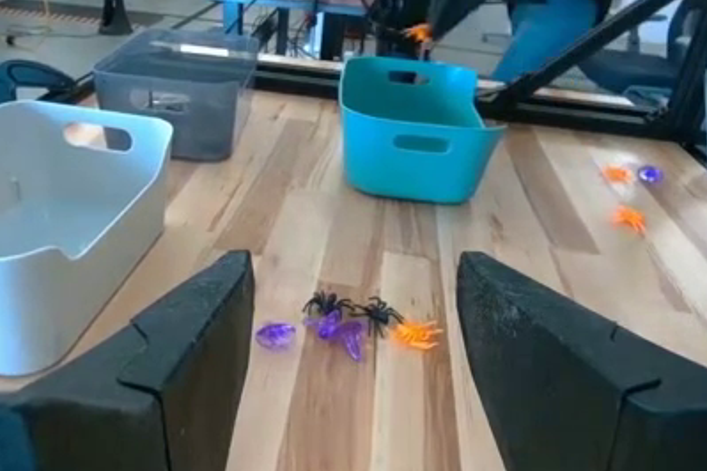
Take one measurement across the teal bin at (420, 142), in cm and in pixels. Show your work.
Real size ≈ 12.9 cm
Edge pixels: (343, 123), (499, 139)
Size in the image = sqrt((499 - 343)^2 + (139 - 123)^2) = 157 px
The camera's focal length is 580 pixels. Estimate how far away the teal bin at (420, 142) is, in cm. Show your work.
Distance from the camera = focal length * real size / size in the image = 580 * 12.9 / 157 = 47.7 cm
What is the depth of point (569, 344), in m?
0.070
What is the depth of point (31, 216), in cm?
44.2
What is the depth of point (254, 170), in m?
0.548
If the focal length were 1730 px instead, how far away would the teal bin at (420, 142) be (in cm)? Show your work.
Distance from the camera = focal length * real size / size in the image = 1730 * 12.9 / 157 = 142.1 cm
